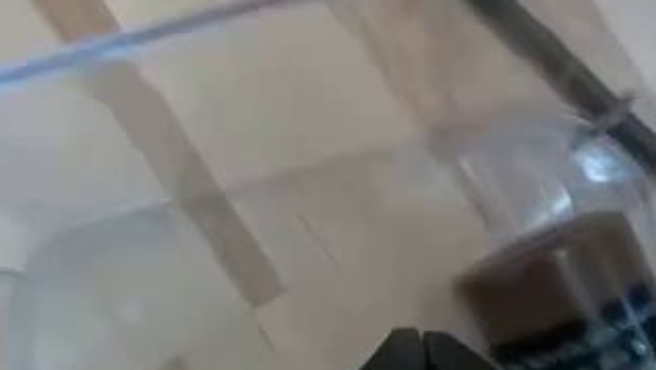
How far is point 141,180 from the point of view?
0.152 m

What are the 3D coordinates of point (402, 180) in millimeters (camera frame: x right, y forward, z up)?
(16, 145, 1)

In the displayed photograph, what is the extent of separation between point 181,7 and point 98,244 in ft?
0.185

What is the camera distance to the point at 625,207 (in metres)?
0.137

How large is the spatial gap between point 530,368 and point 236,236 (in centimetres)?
6.8

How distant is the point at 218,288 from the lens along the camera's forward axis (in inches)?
5.81

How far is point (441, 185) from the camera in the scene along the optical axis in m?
0.143

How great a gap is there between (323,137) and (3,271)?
0.260 feet

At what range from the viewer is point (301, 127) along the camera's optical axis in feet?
0.488

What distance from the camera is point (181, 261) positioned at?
149 millimetres

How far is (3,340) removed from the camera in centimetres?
15.3

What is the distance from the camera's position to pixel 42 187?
15.5 cm

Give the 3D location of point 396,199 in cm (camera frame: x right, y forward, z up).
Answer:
(1.5, 14.4, -0.3)

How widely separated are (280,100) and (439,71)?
3.5 centimetres
